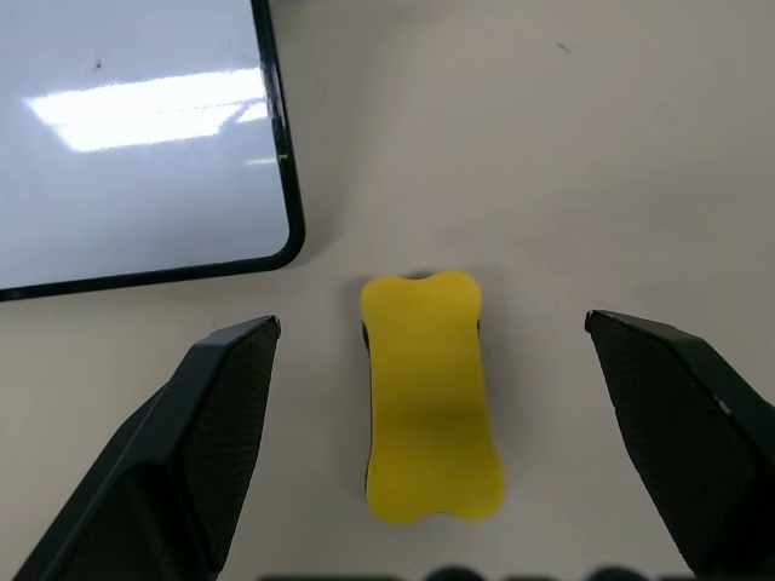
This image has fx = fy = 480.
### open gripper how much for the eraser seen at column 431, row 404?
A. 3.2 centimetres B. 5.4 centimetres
A

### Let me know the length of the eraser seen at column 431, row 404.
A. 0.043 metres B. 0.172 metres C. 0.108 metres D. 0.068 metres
D

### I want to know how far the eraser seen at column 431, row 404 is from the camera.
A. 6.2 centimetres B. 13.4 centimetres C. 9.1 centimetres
B

